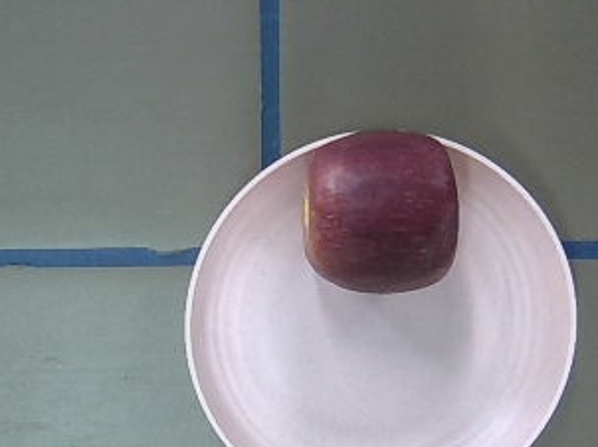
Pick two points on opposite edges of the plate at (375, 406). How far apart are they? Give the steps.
True size ≈ 19.6 cm
Edge pixels: (187, 326), (575, 326)
Size in pixels = 575 - 187 = 388 px
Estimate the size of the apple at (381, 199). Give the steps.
True size ≈ 7.3 cm
Edge pixels: (381, 131), (381, 291)
Size in pixels = 291 - 131 = 160 px
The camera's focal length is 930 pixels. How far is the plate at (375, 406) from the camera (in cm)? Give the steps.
Distance = focal length · true size / size in pixels = 930 · 19.6 / 388 = 47.0 cm
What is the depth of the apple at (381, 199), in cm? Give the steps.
Distance = focal length · true size / size in pixels = 930 · 7.3 / 160 = 42.4 cm
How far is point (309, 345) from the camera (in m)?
0.490
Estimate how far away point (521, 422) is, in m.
0.481
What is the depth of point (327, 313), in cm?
48.8
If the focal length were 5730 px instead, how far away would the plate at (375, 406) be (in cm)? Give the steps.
Distance = focal length · true size / size in pixels = 5730 · 19.6 / 388 = 289.5 cm
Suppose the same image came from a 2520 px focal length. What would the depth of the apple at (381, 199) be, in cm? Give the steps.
Distance = focal length · true size / size in pixels = 2520 · 7.3 / 160 = 115.0 cm
